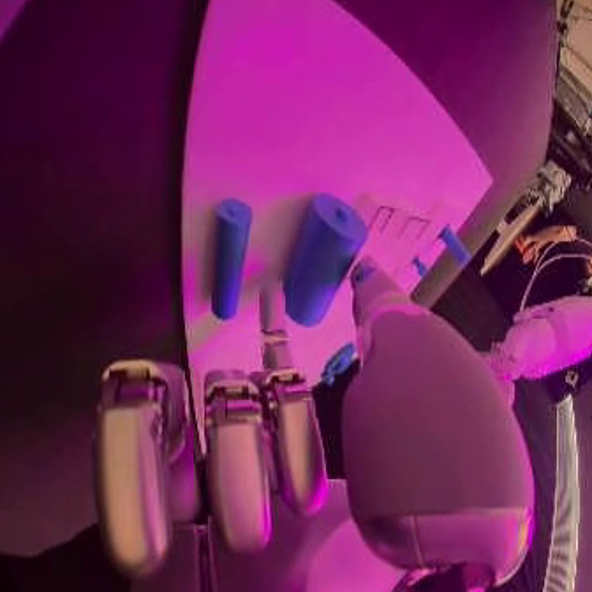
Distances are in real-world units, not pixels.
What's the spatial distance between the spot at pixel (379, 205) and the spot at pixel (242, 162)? My estimate is 0.090 metres.
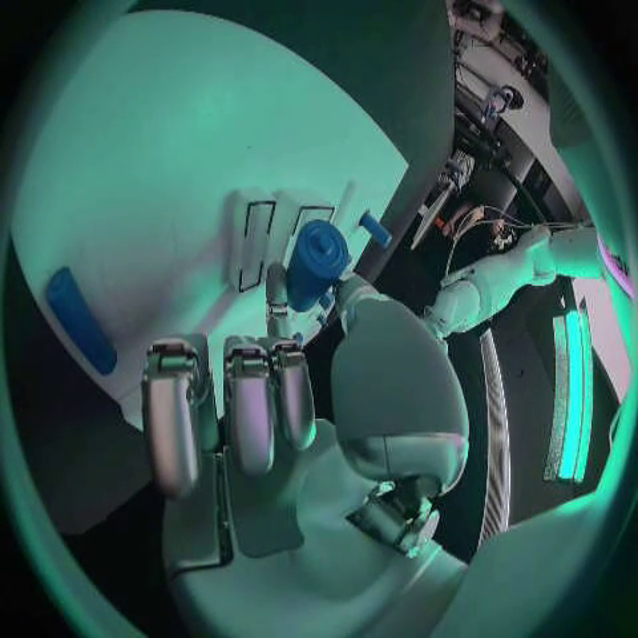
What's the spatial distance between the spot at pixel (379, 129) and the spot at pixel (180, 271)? My estimate is 0.192 metres.
